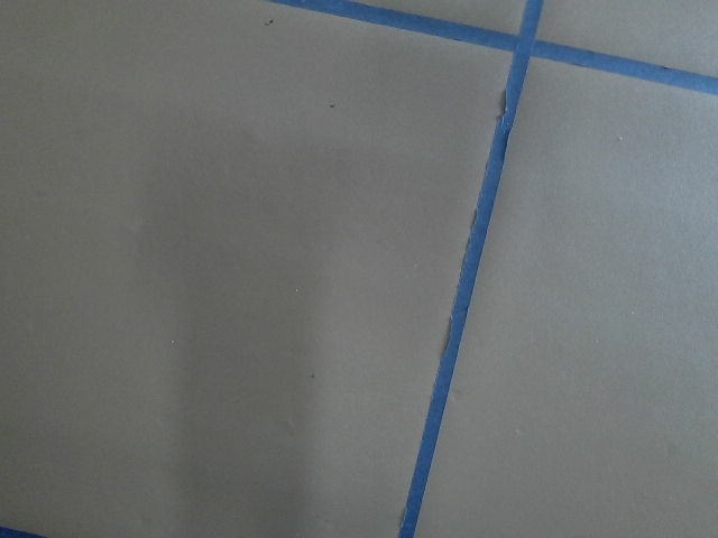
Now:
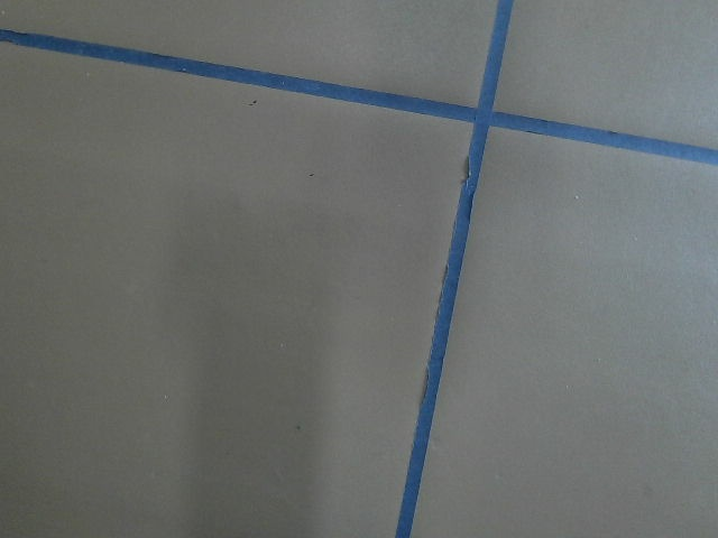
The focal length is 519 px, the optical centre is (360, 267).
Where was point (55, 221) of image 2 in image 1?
[52, 150]
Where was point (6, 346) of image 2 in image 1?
[2, 284]
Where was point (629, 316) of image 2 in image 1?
[668, 269]
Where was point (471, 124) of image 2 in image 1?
[511, 54]
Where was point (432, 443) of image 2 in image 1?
[452, 395]
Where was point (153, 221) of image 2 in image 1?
[158, 152]
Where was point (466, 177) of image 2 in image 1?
[502, 113]
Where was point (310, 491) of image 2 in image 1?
[323, 441]
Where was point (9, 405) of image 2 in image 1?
[7, 345]
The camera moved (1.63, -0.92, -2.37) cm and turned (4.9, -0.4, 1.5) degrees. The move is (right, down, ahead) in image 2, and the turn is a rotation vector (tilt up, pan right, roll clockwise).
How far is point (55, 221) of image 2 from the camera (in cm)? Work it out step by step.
In image 1: (52, 150)
Lens distortion: small
With the camera's turn undone = (52, 150) rotated by (-4.9, 0.4, -1.5) degrees = (59, 204)
Shift in y = 204 − 221 = -17 px
Pixels from centre = 204 − 267 = -63 px
Depth = (focal length × move down − pixels from centre × move ahead) ÷ shift = (519 × (-0.92) − (-63) × (-2.37)) ÷ (-17) = (-477.48 − 149.31) ÷ (-17) = -626.79 ÷ (-17) = 36.9 cm
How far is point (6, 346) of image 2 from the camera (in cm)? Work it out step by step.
In image 1: (2, 284)
Lens distortion: small
With the camera's turn undone = (2, 284) rotated by (-4.9, 0.4, -1.5) degrees = (6, 338)
Shift in y = 338 − 346 = -8 px, too small to triangulate
Depth ≈ 37.2 cm
